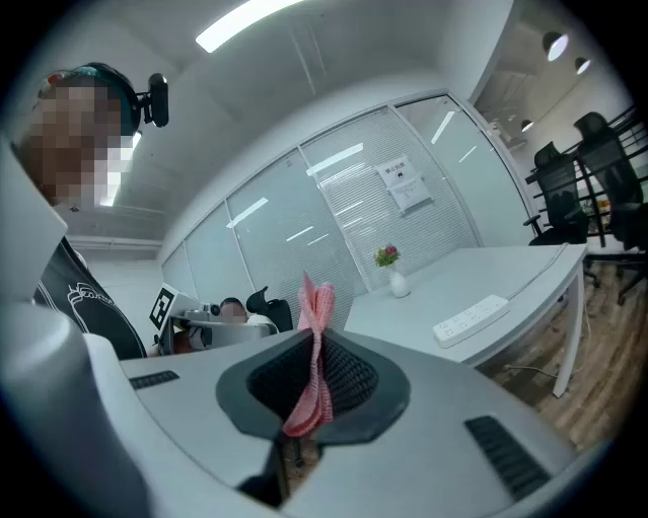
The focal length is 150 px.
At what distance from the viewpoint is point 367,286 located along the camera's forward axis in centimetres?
133.4

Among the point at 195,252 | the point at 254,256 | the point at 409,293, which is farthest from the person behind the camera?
the point at 195,252

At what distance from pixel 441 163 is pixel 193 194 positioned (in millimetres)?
3373

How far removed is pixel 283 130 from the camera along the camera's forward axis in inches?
59.96

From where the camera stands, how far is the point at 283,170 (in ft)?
5.050

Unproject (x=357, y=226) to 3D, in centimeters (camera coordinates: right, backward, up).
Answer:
(30.5, -135.8, 29.4)

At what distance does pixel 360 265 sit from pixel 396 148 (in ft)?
4.017

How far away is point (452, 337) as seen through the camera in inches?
11.96

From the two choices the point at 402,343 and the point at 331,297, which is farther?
the point at 402,343

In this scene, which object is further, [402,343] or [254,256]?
[254,256]

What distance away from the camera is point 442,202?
1.164 m

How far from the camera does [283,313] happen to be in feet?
3.440

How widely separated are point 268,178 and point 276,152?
34.6cm

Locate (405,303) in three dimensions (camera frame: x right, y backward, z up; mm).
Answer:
(421, -732, -233)

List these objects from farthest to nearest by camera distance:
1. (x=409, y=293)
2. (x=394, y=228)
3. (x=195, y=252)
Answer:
(x=195, y=252) > (x=394, y=228) > (x=409, y=293)

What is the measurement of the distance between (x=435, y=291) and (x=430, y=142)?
5.382 ft

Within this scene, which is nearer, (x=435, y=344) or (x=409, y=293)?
(x=435, y=344)

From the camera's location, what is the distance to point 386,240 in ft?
4.245

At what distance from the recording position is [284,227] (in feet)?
5.082

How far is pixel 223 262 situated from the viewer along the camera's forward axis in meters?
1.765

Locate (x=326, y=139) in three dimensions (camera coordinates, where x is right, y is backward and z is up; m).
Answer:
(0.029, -1.417, 1.309)

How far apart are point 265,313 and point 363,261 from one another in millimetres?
947

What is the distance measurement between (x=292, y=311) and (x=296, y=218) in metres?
0.972
